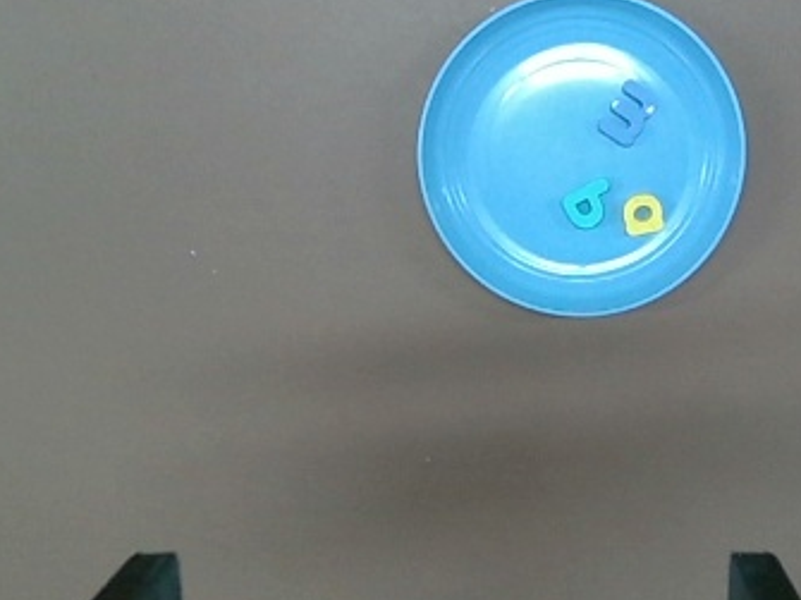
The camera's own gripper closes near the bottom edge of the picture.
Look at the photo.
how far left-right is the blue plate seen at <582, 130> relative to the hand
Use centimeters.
Roughly 5.0cm right.
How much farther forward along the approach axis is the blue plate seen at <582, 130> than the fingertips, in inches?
16.5in or so.
